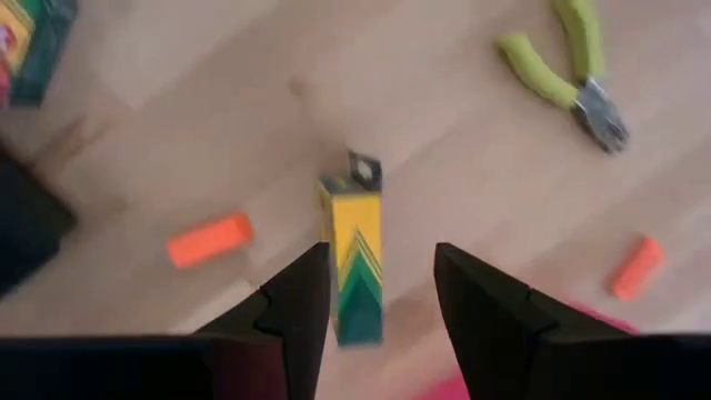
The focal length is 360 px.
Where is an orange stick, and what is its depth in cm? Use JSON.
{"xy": [223, 235], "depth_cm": 26.2}
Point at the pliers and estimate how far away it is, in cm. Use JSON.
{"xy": [583, 100], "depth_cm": 26.9}
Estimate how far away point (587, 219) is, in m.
0.307
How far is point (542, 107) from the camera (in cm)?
28.0
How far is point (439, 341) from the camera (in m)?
0.316
